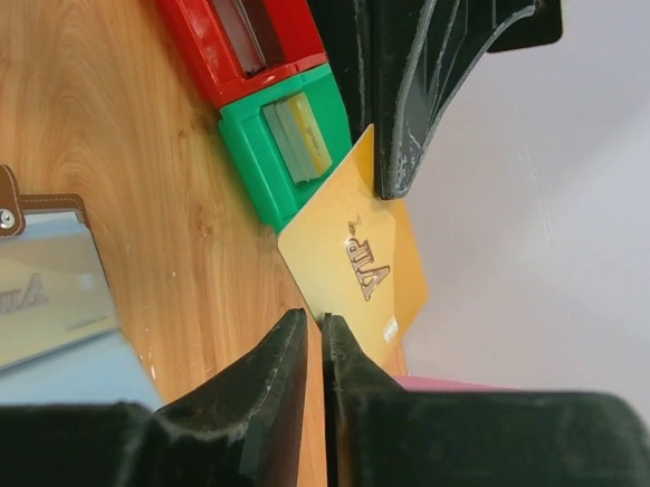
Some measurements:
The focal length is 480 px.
### What's the forward offset of the tan credit card at (16, 295) from the fingertips along the tool axis (millimetres)? Reply in plain English.
It's 49 mm.

